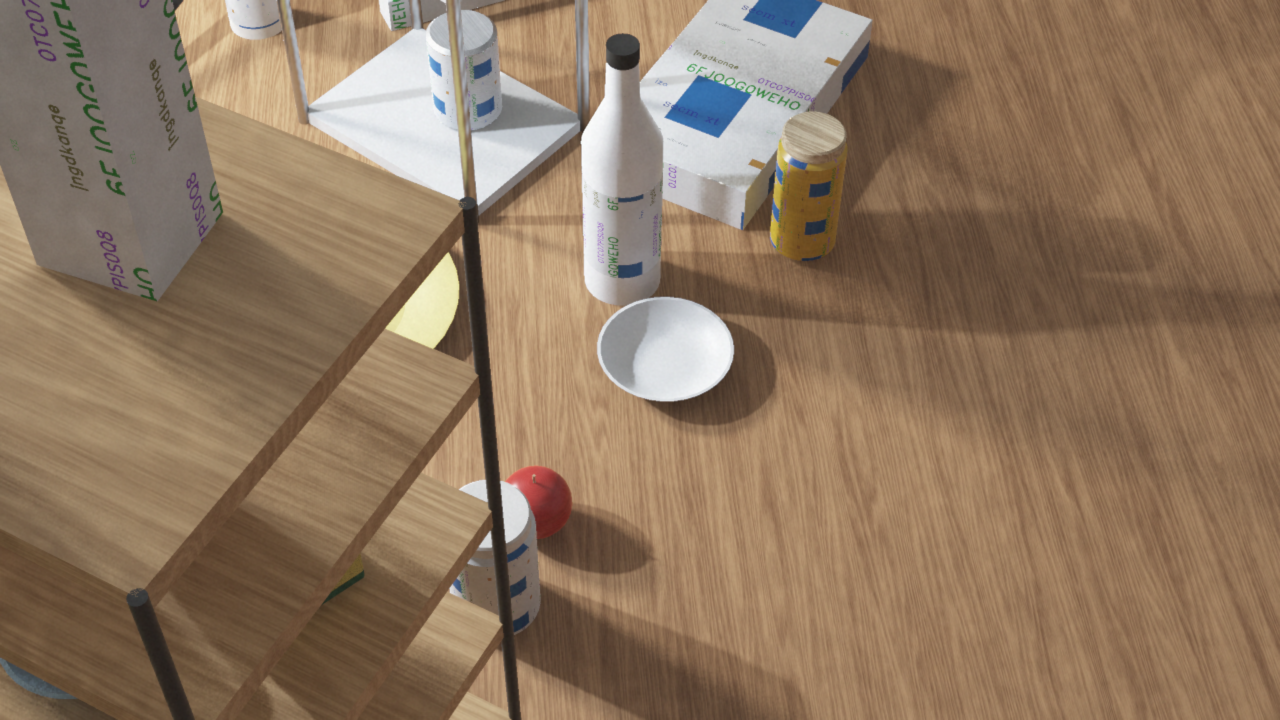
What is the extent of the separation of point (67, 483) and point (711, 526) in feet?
2.867

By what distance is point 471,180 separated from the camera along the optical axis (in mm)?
1787

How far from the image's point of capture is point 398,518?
1.097 metres

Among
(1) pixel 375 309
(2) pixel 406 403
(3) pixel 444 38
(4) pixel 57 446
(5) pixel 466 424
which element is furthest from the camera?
(3) pixel 444 38

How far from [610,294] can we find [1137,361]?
516 mm

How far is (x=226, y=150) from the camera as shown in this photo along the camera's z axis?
925 mm

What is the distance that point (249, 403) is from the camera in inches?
32.16

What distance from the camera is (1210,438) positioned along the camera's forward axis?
1665 millimetres

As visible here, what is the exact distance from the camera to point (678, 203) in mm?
1854

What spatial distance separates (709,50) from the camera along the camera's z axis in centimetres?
193.2

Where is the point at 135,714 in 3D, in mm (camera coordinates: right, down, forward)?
(-244, 172, 861)

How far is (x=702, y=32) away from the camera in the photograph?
195.1 centimetres

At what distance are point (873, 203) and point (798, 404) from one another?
0.285 meters

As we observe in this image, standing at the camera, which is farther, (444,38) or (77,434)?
(444,38)

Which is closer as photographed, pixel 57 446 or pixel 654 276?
pixel 57 446

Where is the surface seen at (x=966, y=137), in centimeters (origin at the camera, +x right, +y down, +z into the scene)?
(35.4, -24.1, 192.7)

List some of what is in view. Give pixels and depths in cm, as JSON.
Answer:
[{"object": "box", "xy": [745, 95], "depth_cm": 188.5}, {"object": "jar", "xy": [808, 186], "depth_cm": 171.9}]

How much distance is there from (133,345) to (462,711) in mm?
549
